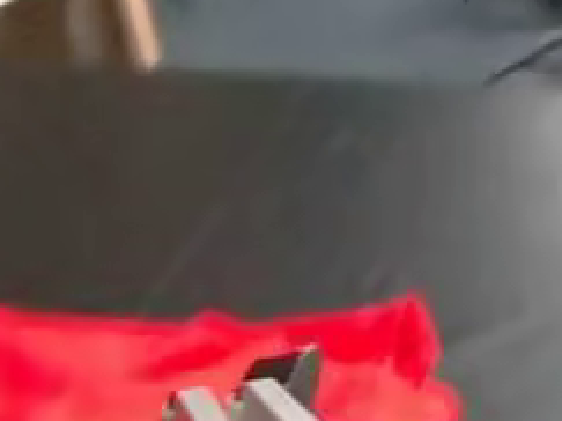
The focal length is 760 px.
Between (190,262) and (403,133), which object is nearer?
(190,262)

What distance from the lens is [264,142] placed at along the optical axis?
549mm

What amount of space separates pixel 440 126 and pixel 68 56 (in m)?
0.968

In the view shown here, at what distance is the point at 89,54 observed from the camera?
136.6cm

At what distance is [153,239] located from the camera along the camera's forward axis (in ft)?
1.523

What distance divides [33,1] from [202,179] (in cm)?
91.4

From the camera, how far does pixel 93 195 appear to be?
514 mm

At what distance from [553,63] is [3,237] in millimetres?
2323

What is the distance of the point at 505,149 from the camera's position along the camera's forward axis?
50.4 centimetres

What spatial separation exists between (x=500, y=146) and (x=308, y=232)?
0.510ft

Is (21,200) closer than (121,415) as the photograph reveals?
No

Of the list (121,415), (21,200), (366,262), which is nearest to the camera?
(121,415)

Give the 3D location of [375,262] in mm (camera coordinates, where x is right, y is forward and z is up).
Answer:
(53, 419, -29)

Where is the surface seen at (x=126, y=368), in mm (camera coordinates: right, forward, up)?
(-66, 358, -70)

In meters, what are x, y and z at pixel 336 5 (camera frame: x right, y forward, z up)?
(0.248, 3.336, 0.899)

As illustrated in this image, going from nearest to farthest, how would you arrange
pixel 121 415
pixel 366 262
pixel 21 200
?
pixel 121 415 < pixel 366 262 < pixel 21 200

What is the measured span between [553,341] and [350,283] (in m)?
0.111

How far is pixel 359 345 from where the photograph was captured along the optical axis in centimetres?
35.0

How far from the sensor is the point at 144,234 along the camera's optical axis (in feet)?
1.543

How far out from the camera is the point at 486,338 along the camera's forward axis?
35.6cm

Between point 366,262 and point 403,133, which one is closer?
point 366,262

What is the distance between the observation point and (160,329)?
15.21 inches

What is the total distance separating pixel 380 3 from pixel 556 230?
120.16 inches
